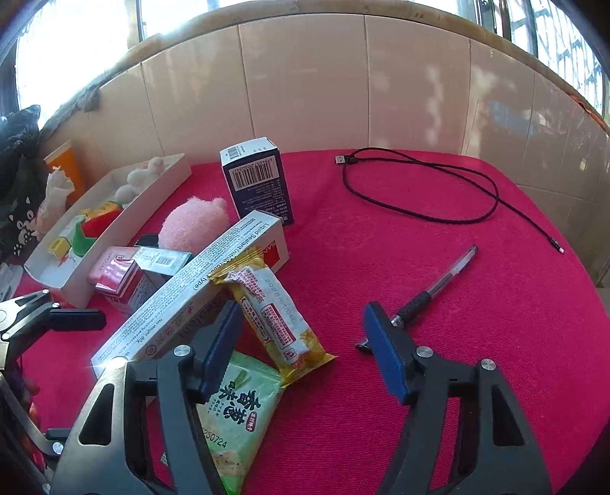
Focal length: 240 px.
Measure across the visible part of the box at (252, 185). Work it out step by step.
Actual span: about 4.8 cm
Edges: (230, 190), (285, 178)
Apparent span = sqrt((285 - 230)^2 + (190 - 178)^2) = 56 px
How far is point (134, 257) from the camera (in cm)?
16.7
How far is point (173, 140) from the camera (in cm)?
36.8
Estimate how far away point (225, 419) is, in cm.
9.8
